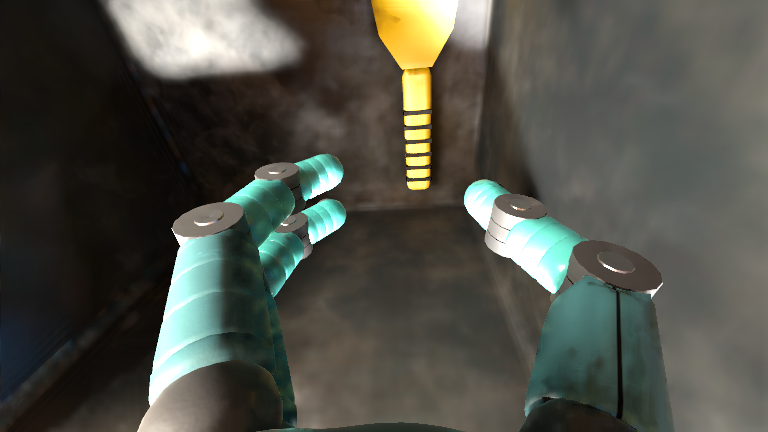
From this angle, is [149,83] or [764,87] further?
[149,83]

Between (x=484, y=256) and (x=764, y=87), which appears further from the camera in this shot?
(x=484, y=256)

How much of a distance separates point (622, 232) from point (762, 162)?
2.05 inches

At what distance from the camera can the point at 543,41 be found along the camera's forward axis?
0.175 meters

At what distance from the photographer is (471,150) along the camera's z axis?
0.340 meters

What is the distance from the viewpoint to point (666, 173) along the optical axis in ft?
0.318

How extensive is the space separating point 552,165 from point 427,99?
0.160 meters

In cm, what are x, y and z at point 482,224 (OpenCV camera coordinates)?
(4.0, 0.3, 11.2)

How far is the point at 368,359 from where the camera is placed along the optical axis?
0.212m

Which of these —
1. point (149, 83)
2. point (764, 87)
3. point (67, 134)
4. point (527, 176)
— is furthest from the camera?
point (149, 83)

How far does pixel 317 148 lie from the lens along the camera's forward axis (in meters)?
0.348

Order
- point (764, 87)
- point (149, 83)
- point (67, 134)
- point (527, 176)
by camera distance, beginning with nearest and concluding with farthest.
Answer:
point (764, 87) → point (527, 176) → point (67, 134) → point (149, 83)

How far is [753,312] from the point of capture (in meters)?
0.074

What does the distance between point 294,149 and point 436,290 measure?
24.4cm

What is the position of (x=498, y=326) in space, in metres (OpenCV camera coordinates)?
(0.095, 0.091, 0.225)

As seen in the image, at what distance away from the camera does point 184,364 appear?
0.135 feet

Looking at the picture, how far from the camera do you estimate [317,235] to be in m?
0.121

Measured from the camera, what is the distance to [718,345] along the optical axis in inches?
3.27

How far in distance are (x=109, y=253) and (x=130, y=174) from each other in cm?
8.7

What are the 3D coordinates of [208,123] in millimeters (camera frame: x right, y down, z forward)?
(-216, -114, 336)

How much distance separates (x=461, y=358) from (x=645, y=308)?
0.168m

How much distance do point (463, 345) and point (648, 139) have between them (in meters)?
0.176

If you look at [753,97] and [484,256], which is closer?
[753,97]
